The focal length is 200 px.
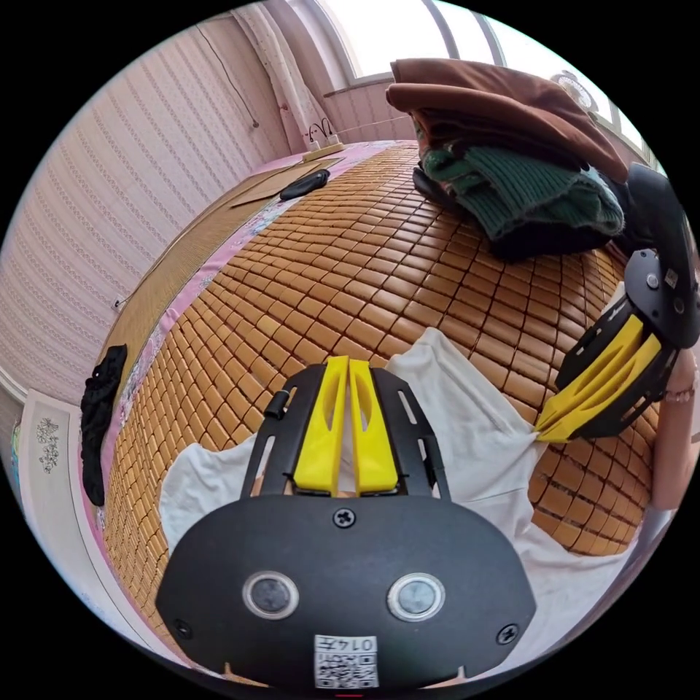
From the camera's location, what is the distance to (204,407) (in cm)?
24.0

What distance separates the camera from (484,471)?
0.438ft

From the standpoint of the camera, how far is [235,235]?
478 millimetres

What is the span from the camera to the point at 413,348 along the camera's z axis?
0.194 meters

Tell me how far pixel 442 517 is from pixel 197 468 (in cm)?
29.1

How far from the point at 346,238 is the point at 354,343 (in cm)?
20.7

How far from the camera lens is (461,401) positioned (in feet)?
0.541

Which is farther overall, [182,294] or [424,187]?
[182,294]

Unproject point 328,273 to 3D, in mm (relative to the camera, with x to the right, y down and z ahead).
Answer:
(-38, -121, 283)

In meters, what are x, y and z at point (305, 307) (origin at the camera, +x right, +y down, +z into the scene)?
(-0.066, -0.066, 0.264)

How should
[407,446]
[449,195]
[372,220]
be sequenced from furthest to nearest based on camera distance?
[372,220], [449,195], [407,446]

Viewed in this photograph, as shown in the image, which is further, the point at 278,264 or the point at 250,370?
the point at 278,264

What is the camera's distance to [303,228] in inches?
14.68

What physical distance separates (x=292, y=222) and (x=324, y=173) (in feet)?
0.880

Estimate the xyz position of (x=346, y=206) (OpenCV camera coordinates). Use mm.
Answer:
(-16, -324, 373)

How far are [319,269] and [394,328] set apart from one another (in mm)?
160

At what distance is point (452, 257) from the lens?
240mm

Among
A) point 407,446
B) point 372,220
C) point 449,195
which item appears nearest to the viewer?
point 407,446

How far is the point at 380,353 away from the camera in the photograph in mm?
209

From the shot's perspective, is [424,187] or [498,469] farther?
[424,187]

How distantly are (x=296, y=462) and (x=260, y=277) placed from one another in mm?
350

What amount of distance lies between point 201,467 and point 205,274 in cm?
46.8

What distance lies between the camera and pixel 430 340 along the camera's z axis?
0.633 ft
